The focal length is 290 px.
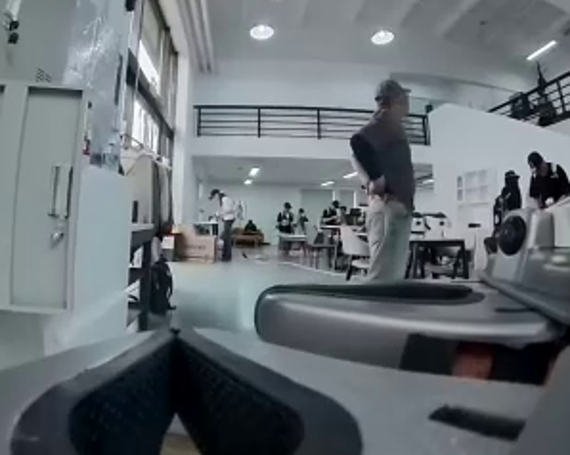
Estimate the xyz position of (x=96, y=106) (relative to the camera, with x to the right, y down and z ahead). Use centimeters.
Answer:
(-67.5, -45.9, 85.1)

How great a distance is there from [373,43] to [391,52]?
57.9 centimetres

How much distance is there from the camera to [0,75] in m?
0.34

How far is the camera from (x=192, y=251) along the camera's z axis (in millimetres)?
4830

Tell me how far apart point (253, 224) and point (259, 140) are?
1807 mm

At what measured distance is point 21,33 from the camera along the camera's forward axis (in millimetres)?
376

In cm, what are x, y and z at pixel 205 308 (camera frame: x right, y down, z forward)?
(-71.1, 78.7, 266.3)

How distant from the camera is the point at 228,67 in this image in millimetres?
5920

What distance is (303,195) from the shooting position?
21.820ft

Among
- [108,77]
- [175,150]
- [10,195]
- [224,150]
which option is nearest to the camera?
[10,195]

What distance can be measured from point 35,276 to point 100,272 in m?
0.53

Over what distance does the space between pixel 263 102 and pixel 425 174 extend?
3.98 m

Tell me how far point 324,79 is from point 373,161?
5.92 m

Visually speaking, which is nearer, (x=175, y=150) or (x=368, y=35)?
(x=175, y=150)

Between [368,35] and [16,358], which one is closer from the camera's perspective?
[16,358]

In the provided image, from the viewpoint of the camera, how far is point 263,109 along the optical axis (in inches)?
242.54

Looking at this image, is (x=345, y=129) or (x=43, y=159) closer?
(x=43, y=159)

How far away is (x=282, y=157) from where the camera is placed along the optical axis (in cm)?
633.8

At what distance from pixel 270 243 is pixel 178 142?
9.311 feet

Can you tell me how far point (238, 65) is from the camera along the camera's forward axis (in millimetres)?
5992

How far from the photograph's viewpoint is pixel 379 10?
520.5 centimetres

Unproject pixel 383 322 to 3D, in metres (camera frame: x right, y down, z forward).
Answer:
(0.031, 0.028, 0.092)

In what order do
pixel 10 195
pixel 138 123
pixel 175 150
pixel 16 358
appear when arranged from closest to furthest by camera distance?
pixel 10 195 < pixel 16 358 < pixel 138 123 < pixel 175 150
